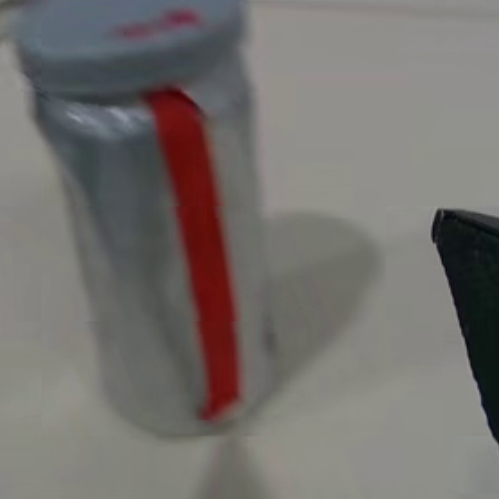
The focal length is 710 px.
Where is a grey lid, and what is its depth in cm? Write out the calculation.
Position in the image: (139, 33)
Opposite edges: (20, 56), (243, 11)
Size in pixels = √((243 − 20)² + (56 − 11)²) = 227 px
Real size ≈ 4.7 cm
Depth = focal length × real size / size in pixels = 710 × 4.7 / 227 = 14.7 cm
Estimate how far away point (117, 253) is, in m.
0.16
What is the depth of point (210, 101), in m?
0.15
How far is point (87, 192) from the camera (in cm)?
15.2
